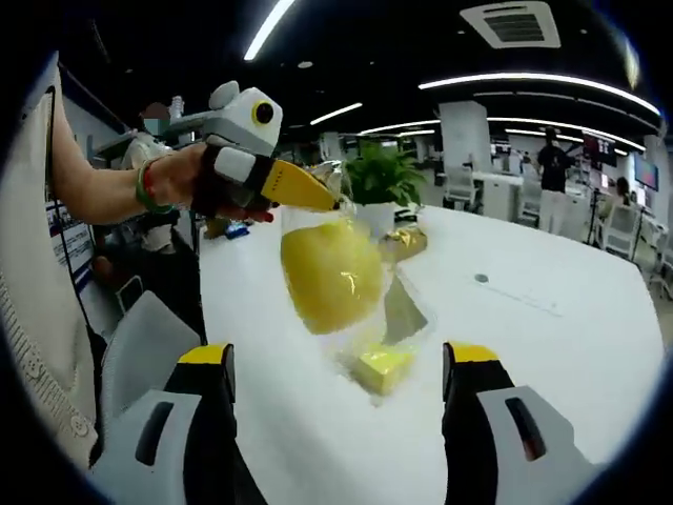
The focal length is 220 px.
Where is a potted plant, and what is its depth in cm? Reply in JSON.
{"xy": [384, 178], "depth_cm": 72.0}
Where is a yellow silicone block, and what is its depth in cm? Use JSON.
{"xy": [382, 367], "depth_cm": 26.0}
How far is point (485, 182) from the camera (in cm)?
245.7
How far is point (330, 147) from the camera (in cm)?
535.4
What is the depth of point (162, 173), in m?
0.174
